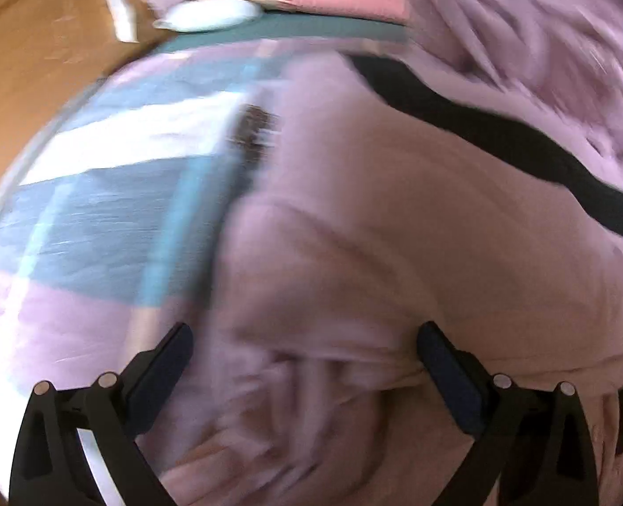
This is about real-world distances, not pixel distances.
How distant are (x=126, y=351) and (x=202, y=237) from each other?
0.099 metres

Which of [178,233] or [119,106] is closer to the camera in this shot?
[178,233]

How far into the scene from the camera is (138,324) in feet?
0.519

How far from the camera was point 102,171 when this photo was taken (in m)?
0.243

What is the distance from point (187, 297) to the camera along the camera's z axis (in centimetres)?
15.2

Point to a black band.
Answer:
(501,142)

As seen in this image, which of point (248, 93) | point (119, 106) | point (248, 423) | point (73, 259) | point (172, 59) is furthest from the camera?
point (172, 59)

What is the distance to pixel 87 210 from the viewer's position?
21.2 cm

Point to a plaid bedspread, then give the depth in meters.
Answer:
(95, 213), 0.210 meters

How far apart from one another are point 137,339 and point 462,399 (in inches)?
7.37

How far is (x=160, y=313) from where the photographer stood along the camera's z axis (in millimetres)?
148

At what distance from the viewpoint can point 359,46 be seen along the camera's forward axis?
1.360 ft

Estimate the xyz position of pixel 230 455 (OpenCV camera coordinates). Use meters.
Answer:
(-0.031, 0.080, 0.082)

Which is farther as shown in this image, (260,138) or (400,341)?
(260,138)

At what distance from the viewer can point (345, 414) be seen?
0.098 metres

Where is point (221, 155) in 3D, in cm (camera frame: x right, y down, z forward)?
(-7.7, -8.4, 21.6)

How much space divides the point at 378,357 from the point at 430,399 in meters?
0.037

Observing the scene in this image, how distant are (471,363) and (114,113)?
52.3 cm

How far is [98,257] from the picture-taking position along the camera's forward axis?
18.5 centimetres
